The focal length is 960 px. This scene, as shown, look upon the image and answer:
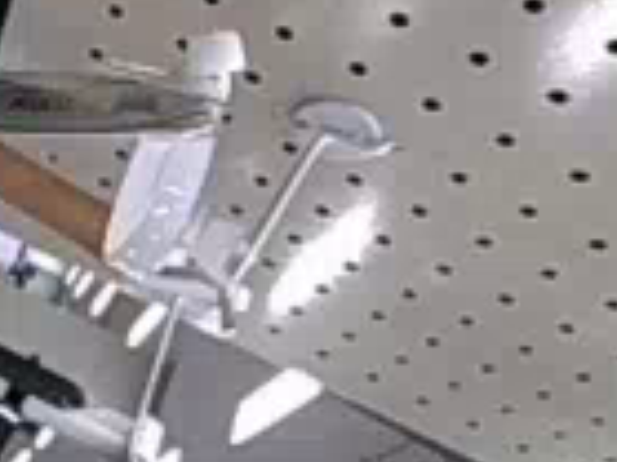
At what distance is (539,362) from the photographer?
487mm

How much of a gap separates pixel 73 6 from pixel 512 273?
21.1 cm

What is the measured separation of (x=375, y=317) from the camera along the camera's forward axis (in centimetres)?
49.2

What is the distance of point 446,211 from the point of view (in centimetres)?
40.9

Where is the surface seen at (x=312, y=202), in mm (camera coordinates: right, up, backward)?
(0, 13, -425)

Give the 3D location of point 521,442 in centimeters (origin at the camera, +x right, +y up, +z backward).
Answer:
(10.4, -10.7, -55.9)

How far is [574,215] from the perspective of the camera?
0.39 metres

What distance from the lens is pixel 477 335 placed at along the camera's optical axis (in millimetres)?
481

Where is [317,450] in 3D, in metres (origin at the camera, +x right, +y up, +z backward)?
(0.006, -0.829, -3.909)

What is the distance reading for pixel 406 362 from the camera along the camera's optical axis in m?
0.52

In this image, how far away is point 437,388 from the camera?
53.5 cm

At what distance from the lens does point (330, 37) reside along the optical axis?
13.49 inches

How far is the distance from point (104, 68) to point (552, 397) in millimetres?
271

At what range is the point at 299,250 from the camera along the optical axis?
460mm

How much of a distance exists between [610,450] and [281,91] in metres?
0.28
